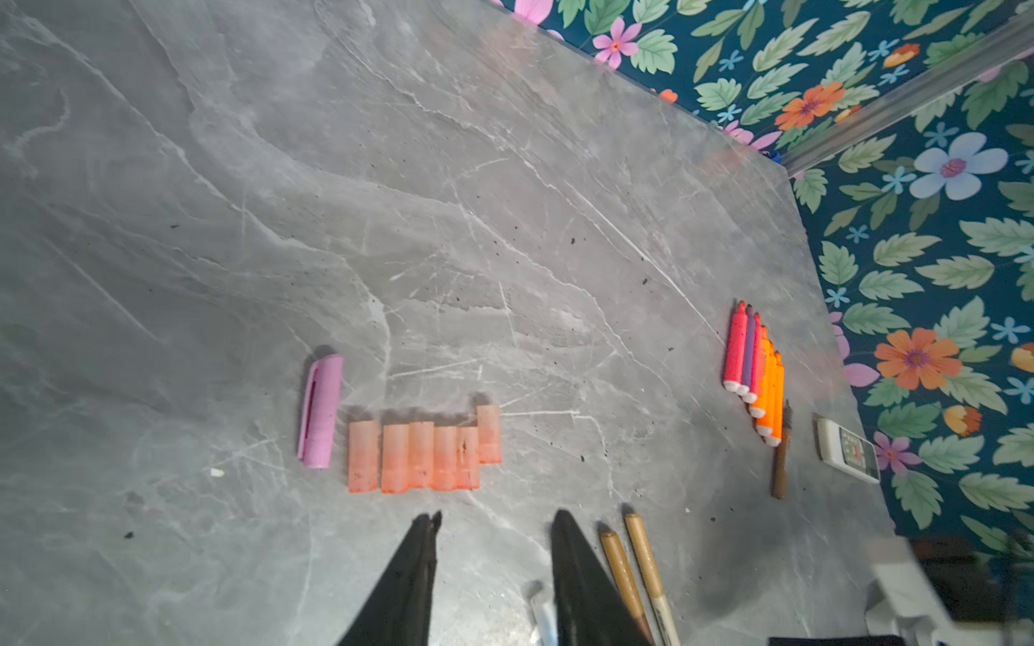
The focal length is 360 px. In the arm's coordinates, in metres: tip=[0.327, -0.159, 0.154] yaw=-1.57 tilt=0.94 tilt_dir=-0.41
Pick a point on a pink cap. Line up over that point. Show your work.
Pink cap: at (320, 412)
Where the gripper would land: (382, 498)
Gap right in the picture ≈ -0.041 m
Gap up in the picture ≈ 0.042 m
Picture right, in the arm's axes = (cos(yaw), sin(yaw)) = (cos(-1.57), sin(-1.57)) = (0.001, -1.000)
Picture up, in the arm's axes = (-sin(yaw), cos(yaw)) = (1.000, 0.001)
Move = gap right × picture right + gap up × picture up = -0.041 × (0.001, -1.000) + 0.042 × (1.000, 0.001) = (0.042, 0.041) m
Target = tip + move = (0.327, -0.159) + (0.042, 0.041) = (0.369, -0.118) m
Length of the move = √(0.042² + 0.041²) = 0.059 m
Lined up already (within 0.02 m)? 0.059 ≥ 0.02, so no
